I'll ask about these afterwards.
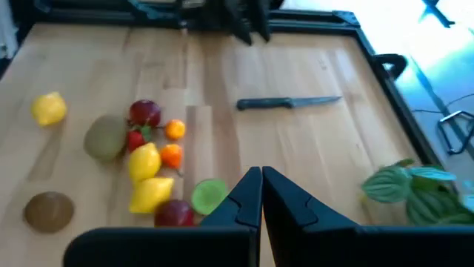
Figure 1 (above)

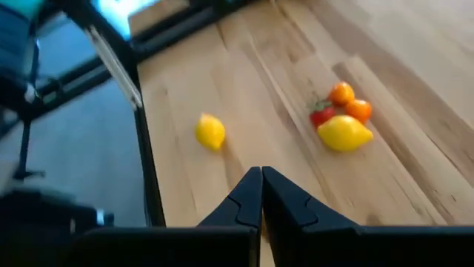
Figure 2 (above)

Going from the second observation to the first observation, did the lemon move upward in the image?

no

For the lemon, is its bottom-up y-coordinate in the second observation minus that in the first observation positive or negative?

positive

